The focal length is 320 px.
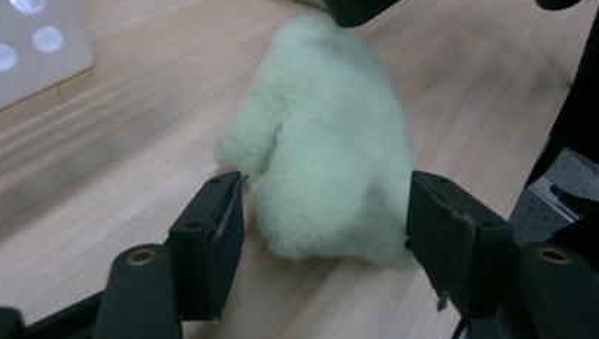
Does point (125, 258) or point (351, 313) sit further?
point (351, 313)

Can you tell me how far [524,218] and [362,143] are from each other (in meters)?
1.129

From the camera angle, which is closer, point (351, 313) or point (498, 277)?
point (498, 277)

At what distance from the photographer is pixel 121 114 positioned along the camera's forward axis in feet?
0.414

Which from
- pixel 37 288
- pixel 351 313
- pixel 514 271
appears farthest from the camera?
pixel 351 313

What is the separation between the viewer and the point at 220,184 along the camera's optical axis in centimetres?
8.7

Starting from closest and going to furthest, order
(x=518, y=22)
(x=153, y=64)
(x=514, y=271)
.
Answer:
(x=514, y=271), (x=153, y=64), (x=518, y=22)

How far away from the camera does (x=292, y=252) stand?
8.4cm

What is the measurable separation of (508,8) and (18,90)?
1.066 ft

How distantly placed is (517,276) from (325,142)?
56 mm

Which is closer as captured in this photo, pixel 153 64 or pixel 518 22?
pixel 153 64

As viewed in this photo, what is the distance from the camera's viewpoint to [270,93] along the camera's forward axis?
102 mm

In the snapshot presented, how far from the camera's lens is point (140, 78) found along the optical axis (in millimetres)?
136

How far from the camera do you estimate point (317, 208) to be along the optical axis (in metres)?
0.084

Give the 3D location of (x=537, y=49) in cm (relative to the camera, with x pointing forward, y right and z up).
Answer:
(24.0, 18.1, 9.1)

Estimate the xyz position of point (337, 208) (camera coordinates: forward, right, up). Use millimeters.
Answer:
(86, 10, -10)

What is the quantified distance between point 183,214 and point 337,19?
99 millimetres

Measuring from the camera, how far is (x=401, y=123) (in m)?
0.124

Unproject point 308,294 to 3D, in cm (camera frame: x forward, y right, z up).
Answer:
(11.4, 0.3, -4.4)

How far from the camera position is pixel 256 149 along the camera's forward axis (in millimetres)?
98

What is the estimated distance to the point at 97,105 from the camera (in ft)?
0.411

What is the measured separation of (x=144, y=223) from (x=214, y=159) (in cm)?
3.5

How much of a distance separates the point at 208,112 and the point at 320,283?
84 mm
